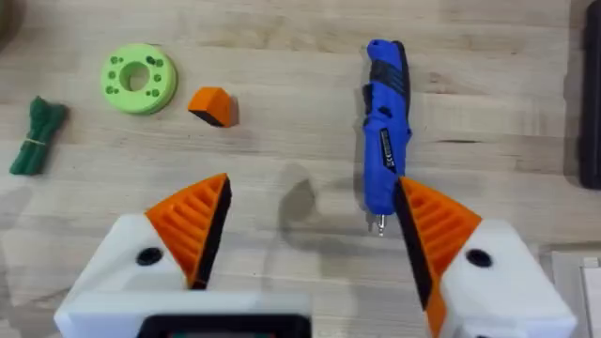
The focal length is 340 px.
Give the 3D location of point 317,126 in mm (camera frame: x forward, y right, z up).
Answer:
(427, 16, 47)

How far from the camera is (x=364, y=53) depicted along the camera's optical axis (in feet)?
1.420

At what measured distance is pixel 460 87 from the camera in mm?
424

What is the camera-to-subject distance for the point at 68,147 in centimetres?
43.7

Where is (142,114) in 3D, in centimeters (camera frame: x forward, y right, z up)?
(43.5, -20.6, 6.3)

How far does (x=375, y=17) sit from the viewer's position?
43.7cm

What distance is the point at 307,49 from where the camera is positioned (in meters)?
0.436

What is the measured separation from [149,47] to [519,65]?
1.501ft

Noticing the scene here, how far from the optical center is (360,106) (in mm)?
427

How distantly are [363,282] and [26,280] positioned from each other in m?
0.415

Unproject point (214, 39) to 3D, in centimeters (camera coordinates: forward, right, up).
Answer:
(44.2, -11.6, 16.0)

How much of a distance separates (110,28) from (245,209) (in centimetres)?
29.8

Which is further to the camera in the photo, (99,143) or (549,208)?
(99,143)

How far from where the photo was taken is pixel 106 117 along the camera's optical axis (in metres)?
0.439

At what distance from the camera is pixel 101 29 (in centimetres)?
45.0

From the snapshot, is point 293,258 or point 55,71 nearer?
point 293,258

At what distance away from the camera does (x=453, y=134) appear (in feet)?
1.375

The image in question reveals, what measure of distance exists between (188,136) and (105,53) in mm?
158

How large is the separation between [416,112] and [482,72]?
0.314 ft

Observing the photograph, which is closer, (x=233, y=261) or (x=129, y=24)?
(x=233, y=261)

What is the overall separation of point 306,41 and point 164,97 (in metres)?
0.190
